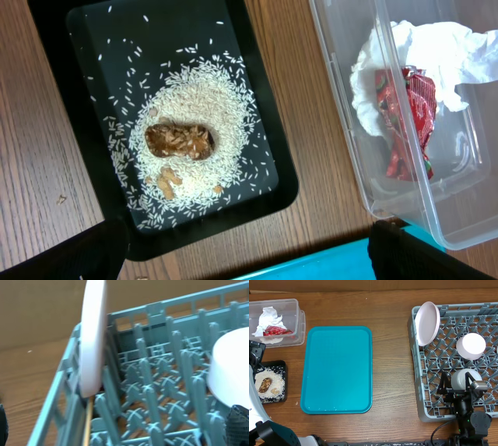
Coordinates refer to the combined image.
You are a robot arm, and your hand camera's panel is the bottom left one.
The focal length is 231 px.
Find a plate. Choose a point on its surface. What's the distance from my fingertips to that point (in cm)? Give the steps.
Where the fingertips would meet: pixel (115, 416), depth ≈ 9.5 cm
Plate: pixel (93, 333), depth ≈ 26.1 cm
Forward = object depth - fingertip depth = 26.1 - 9.5 = 16.6 cm
Right of the fingertips ≈ -2.5 cm
Down from the fingertips ≈ -3.3 cm
Straight-line distance = sqrt(forward^2 + right^2 + down^2) = sqrt(16.6^2 + (-2.5)^2 + (-3.3)^2) = 17.1 cm
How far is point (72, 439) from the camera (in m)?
0.268
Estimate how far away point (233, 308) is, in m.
0.408
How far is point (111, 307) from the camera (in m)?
0.621
